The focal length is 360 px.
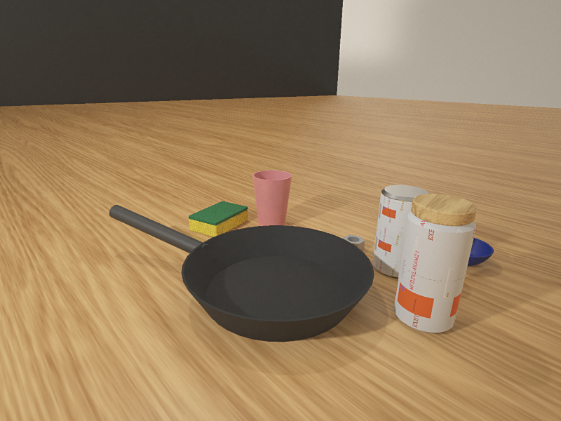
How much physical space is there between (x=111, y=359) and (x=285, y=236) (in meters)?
0.294

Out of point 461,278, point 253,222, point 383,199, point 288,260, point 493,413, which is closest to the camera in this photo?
point 493,413

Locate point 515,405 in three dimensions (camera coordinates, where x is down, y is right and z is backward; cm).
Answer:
(17.1, 20.6, -31.3)

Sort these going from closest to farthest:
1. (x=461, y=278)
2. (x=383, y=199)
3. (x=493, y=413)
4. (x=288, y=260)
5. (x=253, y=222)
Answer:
(x=493, y=413) < (x=461, y=278) < (x=383, y=199) < (x=288, y=260) < (x=253, y=222)

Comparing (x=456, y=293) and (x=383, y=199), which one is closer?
(x=456, y=293)

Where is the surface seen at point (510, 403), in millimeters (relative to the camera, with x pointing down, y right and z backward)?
(170, 204, -315)

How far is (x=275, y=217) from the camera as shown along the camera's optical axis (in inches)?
25.60

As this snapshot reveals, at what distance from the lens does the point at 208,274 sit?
48.9cm

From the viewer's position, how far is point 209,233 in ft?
2.069

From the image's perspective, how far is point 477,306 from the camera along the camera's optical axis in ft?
1.470

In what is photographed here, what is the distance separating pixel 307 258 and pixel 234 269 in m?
0.113

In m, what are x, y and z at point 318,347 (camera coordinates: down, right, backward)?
(0.145, 0.040, -0.376)

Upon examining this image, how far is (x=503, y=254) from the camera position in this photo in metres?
0.585

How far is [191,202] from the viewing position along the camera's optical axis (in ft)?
2.630

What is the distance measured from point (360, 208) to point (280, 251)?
0.288 m

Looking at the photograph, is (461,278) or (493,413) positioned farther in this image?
(461,278)

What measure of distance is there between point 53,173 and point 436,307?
41.37 inches

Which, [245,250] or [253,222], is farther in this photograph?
[253,222]

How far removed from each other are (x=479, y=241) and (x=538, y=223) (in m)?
0.245

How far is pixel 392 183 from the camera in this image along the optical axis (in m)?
0.971

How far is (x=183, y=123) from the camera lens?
2.105 meters

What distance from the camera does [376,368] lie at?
0.351 metres

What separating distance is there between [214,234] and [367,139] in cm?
120.6
